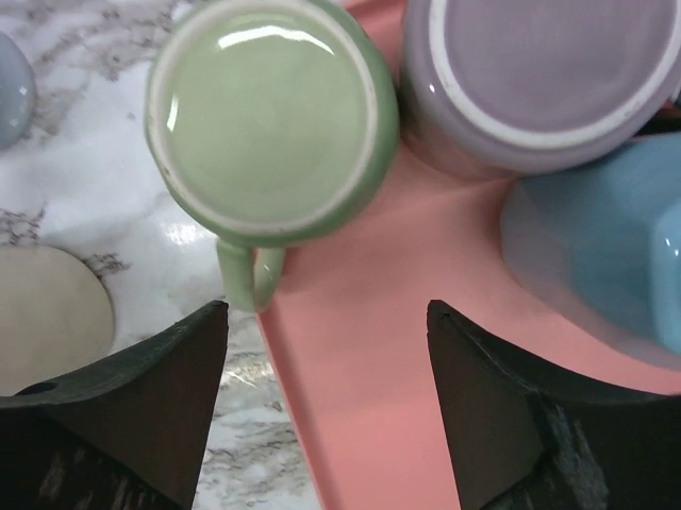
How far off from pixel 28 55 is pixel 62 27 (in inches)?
0.99

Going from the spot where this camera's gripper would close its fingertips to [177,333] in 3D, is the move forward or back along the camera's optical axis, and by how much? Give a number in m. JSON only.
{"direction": "back", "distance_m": 0.038}

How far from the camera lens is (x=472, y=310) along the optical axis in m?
0.221

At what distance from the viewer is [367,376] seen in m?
0.233

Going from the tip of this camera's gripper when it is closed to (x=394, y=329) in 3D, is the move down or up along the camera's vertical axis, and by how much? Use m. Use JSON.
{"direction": "down", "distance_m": 0.020}

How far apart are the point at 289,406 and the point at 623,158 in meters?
0.193

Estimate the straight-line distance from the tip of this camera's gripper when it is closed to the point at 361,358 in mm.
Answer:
91

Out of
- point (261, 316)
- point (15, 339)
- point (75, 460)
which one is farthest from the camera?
point (261, 316)

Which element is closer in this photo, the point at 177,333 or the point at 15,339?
the point at 177,333

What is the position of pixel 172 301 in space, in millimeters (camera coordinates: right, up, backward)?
(-97, -25, -237)

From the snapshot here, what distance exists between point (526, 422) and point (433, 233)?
15.4 centimetres

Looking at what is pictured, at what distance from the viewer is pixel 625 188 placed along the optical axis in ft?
0.391

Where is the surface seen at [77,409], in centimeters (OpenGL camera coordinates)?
(-4.2, -2.4, -6.5)

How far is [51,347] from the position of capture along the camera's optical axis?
0.191 meters

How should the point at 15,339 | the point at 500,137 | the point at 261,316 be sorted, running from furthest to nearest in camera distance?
the point at 261,316, the point at 15,339, the point at 500,137

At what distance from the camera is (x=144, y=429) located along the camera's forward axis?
0.283 ft

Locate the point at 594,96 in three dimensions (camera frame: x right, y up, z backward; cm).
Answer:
(7.2, 4.6, -11.8)

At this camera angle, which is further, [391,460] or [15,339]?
[391,460]

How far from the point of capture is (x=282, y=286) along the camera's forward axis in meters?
0.227

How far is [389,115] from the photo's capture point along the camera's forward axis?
12.5 cm

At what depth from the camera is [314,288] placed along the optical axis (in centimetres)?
22.6

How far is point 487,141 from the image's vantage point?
12.6 cm

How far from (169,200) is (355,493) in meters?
0.201

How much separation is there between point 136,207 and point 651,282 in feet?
0.760

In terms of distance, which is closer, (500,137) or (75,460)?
(75,460)

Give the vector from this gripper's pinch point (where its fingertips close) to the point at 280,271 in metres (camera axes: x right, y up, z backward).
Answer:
(-0.025, 0.013, -0.061)

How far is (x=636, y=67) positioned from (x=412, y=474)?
0.223m
